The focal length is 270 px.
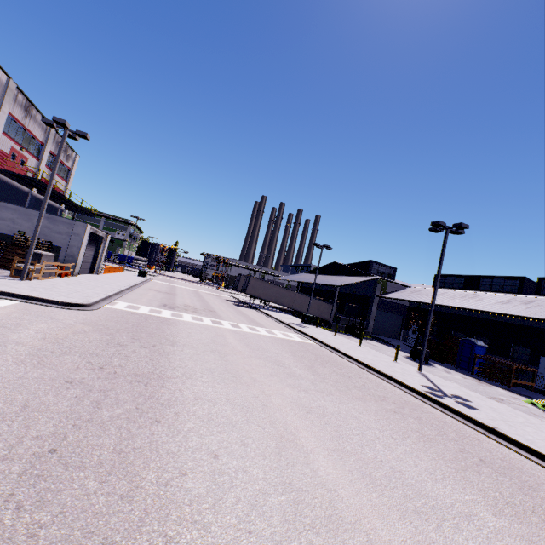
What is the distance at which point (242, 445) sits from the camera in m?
5.53

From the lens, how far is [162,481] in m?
4.14

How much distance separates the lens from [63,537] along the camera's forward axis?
9.94ft

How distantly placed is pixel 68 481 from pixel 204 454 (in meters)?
2.05

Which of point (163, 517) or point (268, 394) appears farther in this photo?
point (268, 394)

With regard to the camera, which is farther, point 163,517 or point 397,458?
point 397,458

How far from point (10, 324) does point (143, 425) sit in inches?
301

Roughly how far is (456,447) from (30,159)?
40.0 metres

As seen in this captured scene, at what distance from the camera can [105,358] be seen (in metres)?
8.37

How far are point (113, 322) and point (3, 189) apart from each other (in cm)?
2364

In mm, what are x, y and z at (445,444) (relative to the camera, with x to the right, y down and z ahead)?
(5043, 5018, 7930)

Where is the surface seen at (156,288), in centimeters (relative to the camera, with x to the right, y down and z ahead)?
(-1497, 203, 3509)

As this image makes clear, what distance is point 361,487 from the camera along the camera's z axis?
5.11 m

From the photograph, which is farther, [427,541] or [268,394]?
[268,394]

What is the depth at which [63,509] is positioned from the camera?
335 centimetres

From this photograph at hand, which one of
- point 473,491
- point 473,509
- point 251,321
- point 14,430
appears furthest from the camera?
point 251,321

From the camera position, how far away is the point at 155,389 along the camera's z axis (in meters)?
7.08

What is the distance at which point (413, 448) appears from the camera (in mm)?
7223

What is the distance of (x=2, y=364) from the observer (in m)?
6.53

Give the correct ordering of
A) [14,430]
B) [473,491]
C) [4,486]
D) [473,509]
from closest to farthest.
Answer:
[4,486] → [14,430] → [473,509] → [473,491]

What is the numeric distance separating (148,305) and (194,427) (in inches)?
642

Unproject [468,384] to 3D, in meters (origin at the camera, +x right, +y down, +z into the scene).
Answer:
(13.10, 7.47, 18.19)

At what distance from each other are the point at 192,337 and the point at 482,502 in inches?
456
